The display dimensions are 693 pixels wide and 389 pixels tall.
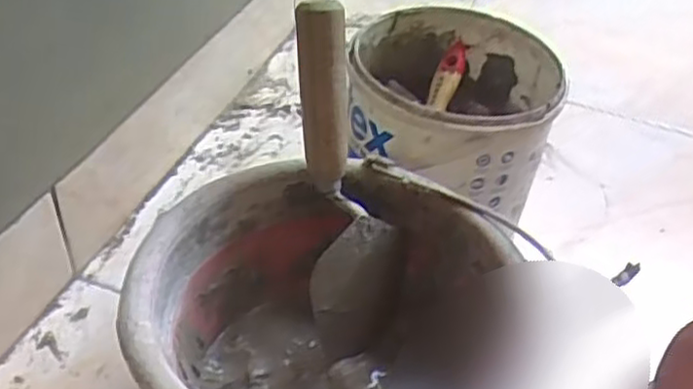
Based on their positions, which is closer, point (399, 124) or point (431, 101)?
point (399, 124)

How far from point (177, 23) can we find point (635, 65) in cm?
60.2

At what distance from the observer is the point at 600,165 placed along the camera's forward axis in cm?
81.4

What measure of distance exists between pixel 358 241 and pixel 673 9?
0.771 metres

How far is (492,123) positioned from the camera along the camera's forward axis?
0.543m

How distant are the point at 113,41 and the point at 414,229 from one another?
1.326ft

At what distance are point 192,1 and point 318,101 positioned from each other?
0.879ft

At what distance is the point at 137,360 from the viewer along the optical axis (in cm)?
40.5

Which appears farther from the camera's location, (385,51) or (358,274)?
(385,51)

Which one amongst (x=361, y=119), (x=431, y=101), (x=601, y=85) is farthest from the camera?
(x=601, y=85)

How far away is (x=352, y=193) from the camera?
0.537m

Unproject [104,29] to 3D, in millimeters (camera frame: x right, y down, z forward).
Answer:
(-233, -159, 714)

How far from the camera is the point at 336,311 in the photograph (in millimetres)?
522

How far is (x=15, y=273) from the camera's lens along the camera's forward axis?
22.69 inches

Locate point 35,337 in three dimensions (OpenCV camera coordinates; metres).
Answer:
(-0.246, 0.114, 0.590)

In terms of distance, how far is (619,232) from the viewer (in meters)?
0.726

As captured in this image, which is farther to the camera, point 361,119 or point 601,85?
point 601,85

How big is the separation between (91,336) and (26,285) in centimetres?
6.6

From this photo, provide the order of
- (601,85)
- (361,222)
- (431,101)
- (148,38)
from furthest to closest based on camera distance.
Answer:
(601,85)
(148,38)
(431,101)
(361,222)

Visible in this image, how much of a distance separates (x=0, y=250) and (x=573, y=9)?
33.88 inches

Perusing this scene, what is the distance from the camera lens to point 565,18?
3.528 feet

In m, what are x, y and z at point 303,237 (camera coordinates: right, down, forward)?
(-0.033, 0.033, 0.566)

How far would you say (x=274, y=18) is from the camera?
923 millimetres
